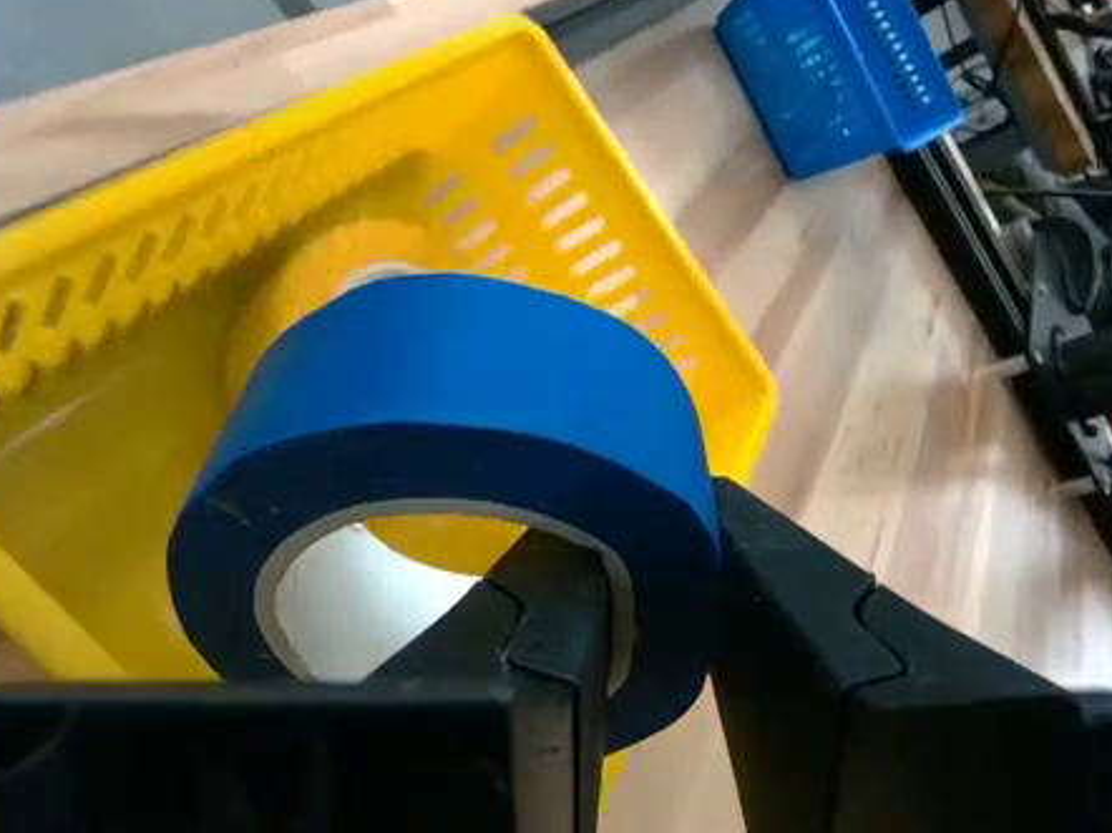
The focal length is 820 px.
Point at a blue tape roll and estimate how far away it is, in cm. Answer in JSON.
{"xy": [454, 391], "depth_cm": 7.2}
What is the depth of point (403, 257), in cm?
17.1
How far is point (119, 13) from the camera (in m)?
1.145
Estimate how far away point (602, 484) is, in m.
0.073
